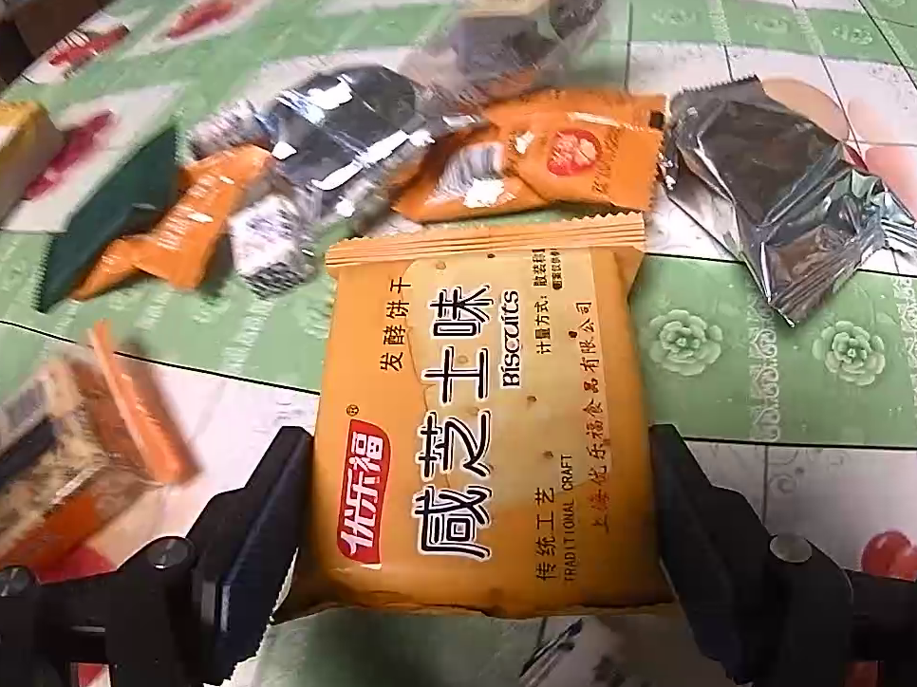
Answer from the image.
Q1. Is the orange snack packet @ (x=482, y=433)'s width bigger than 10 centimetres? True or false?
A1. false

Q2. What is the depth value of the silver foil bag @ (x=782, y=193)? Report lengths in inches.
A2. about 5.6 inches

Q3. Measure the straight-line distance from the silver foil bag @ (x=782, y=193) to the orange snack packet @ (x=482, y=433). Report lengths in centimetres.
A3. about 10.4 centimetres

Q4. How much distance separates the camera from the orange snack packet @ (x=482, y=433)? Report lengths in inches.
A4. about 4.2 inches

